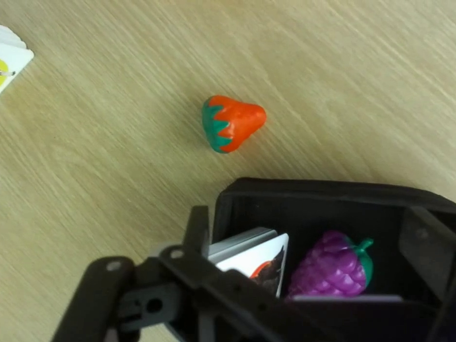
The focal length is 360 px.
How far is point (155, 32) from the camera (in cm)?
30.3
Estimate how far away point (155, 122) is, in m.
0.315
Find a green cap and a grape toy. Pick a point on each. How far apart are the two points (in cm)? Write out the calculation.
Green cap: at (217, 127), depth ≈ 26.0 cm
Grape toy: at (331, 266), depth ≈ 25.7 cm
Difference in the image plane ≈ 13.0 cm
Depth difference = 26.0 - 25.7 = 0.3 cm
Total distance = √(difference in the image plane² + depth difference²) = √(13.0² + 0.3²) = 13.0 cm
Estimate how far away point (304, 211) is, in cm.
30.0
